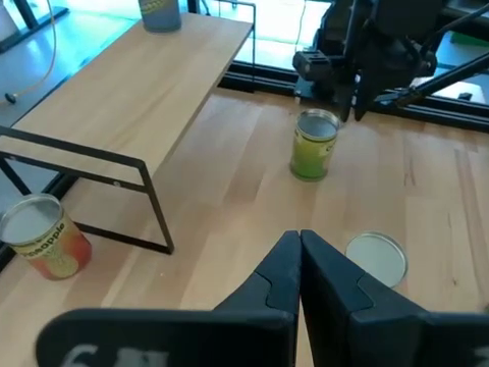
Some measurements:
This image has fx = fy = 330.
[request] Relative to my fingertips, how far to the side is the orange can at (x=37, y=229)?
A. left by 26.5 centimeters B. right by 26.5 centimeters
[reply] A
[request] What advance is still needed to bring the fingertips level with the orange can at (x=37, y=229)?
A. 13.4 centimeters B. 22.8 centimeters
[reply] B
[request] how far forward must the claw go to be level with the green can at (x=318, y=122)
A. 28.2 centimeters B. 40.3 centimeters
[reply] B
